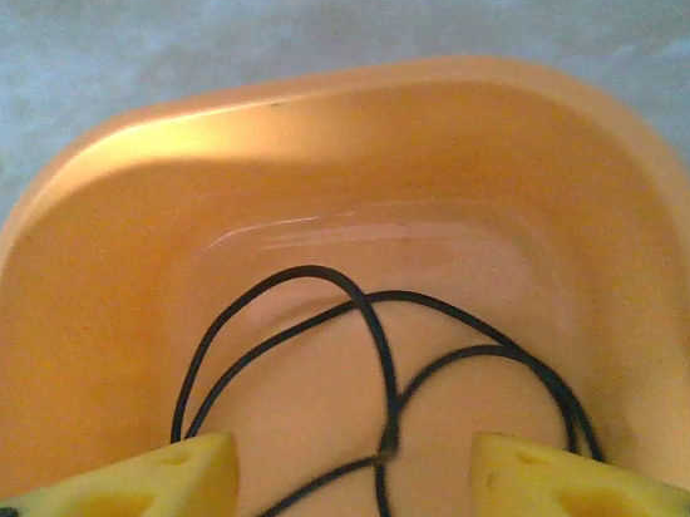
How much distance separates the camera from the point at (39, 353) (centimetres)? 13.0 centimetres.
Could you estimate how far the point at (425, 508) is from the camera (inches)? 5.8 inches.
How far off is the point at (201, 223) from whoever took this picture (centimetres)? 16.6 centimetres.
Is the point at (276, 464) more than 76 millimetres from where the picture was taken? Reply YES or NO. YES.
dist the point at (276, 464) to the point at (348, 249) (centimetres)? 7.5 centimetres.
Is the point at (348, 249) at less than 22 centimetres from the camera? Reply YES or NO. YES.
